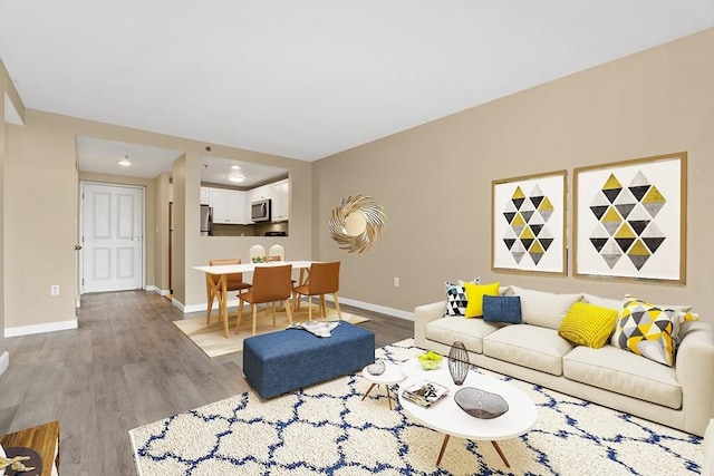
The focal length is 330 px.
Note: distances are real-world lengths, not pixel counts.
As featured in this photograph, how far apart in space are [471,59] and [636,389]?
267 cm

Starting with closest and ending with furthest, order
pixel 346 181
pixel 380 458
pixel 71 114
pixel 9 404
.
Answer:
1. pixel 380 458
2. pixel 9 404
3. pixel 71 114
4. pixel 346 181

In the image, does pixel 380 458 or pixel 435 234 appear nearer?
pixel 380 458

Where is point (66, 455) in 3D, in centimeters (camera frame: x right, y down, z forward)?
(-153, 114, 175)

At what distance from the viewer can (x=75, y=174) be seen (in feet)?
13.9

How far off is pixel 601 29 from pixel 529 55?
49 cm

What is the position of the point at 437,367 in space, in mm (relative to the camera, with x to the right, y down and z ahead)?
(522, 834, 2148)

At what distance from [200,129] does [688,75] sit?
5.12m

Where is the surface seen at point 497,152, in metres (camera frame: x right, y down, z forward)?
(1.54, -0.95, 3.67)

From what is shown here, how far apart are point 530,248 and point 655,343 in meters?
1.37

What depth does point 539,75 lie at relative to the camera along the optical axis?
3105mm

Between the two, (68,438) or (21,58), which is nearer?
(68,438)

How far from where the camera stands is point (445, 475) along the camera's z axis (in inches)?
63.3

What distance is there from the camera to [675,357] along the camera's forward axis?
216cm

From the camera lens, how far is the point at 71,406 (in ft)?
7.45

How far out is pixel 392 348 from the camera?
339 centimetres

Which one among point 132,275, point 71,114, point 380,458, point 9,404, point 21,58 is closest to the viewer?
point 380,458

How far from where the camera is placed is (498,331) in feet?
9.46

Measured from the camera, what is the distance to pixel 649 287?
270cm

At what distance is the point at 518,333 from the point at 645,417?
89 centimetres

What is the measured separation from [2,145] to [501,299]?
178 inches

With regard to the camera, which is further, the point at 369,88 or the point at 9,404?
the point at 369,88

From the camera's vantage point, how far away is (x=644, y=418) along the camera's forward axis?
6.78 feet
